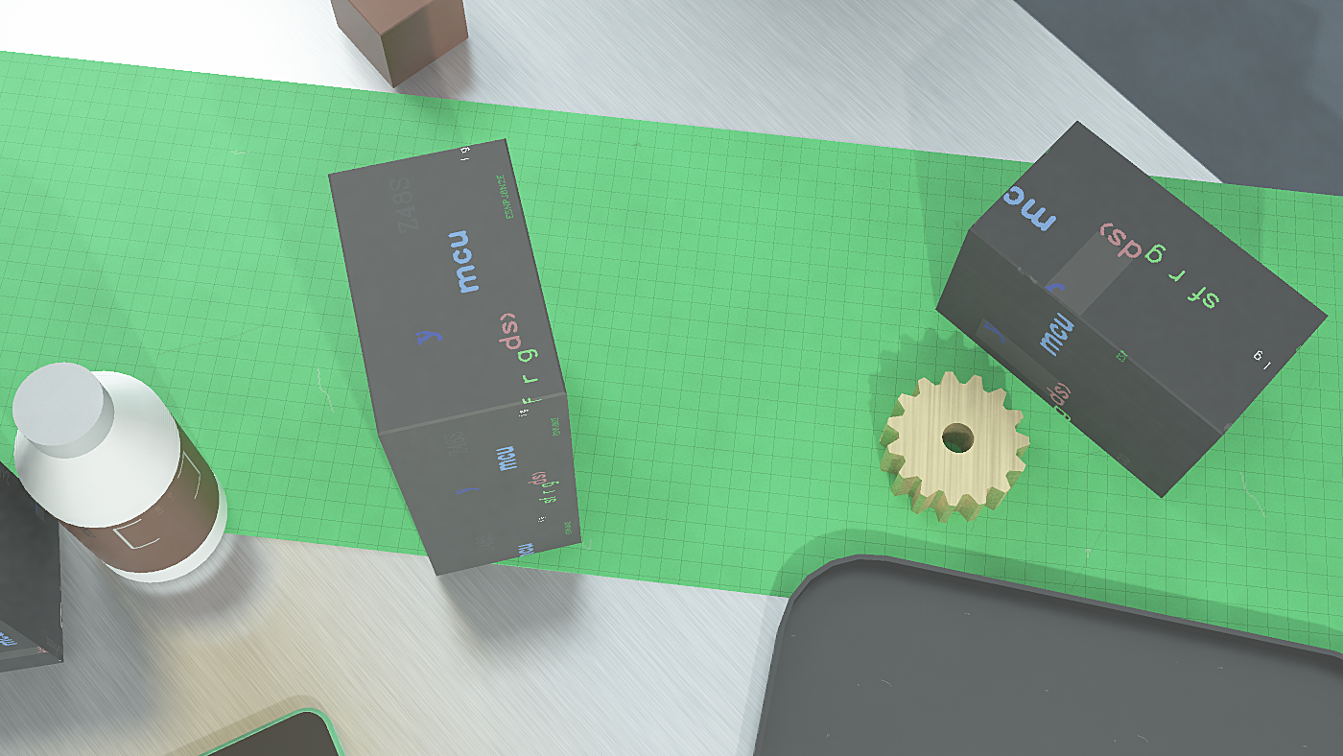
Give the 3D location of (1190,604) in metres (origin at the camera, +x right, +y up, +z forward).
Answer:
(0.210, -0.092, 0.671)

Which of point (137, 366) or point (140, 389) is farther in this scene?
point (137, 366)

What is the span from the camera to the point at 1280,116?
103.4cm

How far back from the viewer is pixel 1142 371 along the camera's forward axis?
62.5 centimetres

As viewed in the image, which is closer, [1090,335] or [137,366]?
[1090,335]

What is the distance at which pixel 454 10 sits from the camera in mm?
738

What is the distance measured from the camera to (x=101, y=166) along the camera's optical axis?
73.4 cm

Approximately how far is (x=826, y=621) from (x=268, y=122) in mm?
332

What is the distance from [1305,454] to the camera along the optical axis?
69.6cm

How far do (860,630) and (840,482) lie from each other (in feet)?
0.21

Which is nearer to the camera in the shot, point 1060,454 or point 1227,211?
point 1060,454

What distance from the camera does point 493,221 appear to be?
541mm

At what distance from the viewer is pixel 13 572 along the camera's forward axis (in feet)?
2.00

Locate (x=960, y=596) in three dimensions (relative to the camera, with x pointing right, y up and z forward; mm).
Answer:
(116, -88, 667)

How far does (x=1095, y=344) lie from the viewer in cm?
63.7

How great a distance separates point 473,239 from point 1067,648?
0.29m

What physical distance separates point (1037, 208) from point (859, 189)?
109mm

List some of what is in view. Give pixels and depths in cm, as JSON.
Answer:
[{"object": "bottle", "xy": [117, 471], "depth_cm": 57.6}, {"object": "gear", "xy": [963, 428], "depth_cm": 67.6}]
